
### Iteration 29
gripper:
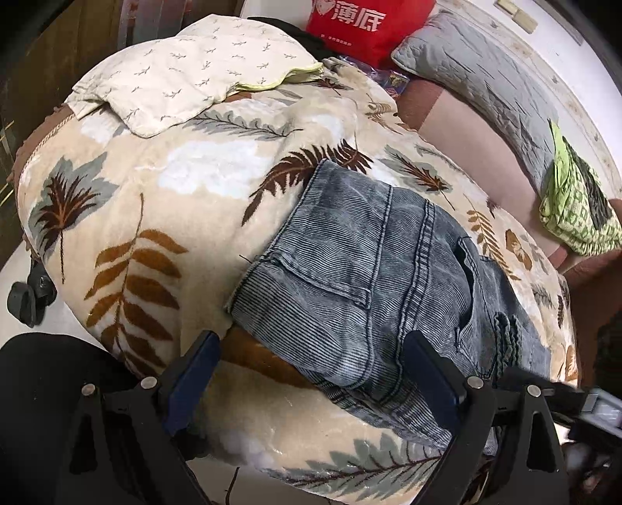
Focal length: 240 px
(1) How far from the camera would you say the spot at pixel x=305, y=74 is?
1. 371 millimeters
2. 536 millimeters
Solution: 1
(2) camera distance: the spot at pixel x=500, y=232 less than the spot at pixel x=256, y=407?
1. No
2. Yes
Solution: 1
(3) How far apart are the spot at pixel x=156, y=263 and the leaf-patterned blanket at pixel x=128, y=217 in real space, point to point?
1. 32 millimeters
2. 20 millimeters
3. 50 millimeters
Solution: 3
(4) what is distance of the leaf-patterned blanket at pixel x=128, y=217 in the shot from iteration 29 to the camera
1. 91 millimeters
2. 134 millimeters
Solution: 2

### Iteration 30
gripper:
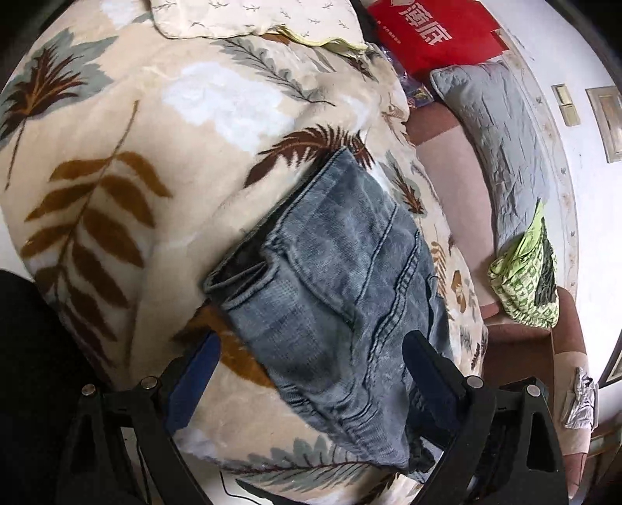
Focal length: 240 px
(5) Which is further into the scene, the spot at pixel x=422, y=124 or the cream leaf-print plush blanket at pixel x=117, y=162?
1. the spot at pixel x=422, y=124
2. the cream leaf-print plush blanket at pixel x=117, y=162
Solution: 1
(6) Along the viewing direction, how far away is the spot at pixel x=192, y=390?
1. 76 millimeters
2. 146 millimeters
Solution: 1
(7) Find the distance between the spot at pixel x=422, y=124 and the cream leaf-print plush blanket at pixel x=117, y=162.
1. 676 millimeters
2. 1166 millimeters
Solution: 1

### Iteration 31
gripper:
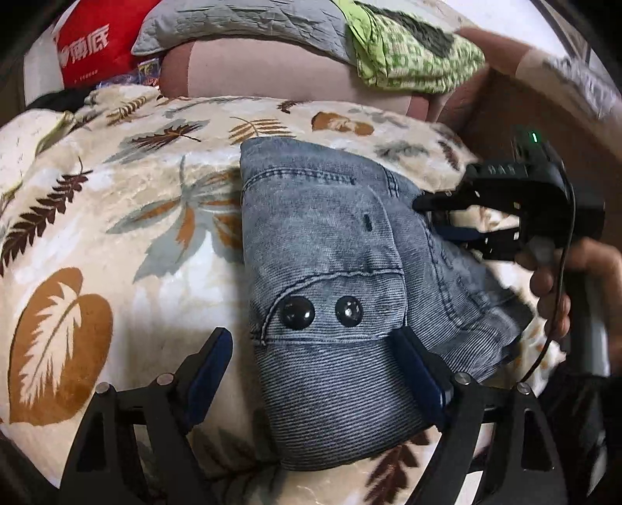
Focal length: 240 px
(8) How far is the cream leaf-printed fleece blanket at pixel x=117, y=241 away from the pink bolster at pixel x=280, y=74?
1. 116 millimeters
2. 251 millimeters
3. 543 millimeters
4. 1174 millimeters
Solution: 3
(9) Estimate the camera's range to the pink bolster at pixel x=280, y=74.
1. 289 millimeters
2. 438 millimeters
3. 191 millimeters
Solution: 2
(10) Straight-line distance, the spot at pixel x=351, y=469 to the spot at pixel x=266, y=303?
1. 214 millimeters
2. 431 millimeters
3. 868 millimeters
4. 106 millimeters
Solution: 4
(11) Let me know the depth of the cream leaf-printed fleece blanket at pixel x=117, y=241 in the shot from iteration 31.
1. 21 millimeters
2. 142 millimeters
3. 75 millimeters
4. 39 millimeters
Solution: 2
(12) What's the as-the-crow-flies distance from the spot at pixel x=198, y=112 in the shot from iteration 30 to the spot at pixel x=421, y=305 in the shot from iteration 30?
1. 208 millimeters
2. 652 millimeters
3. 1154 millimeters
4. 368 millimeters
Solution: 1
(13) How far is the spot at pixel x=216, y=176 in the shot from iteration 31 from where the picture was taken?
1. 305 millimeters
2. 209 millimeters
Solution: 2
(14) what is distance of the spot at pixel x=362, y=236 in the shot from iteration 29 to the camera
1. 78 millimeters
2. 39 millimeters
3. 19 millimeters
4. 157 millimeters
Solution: 4
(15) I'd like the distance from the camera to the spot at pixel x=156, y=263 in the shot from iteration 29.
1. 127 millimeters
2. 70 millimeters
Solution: 1
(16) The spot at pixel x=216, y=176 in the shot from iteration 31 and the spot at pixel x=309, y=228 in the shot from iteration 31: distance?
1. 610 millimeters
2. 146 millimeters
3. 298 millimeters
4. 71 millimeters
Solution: 2
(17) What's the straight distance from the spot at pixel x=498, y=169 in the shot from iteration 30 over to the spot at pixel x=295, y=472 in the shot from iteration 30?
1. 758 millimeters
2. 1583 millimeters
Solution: 1
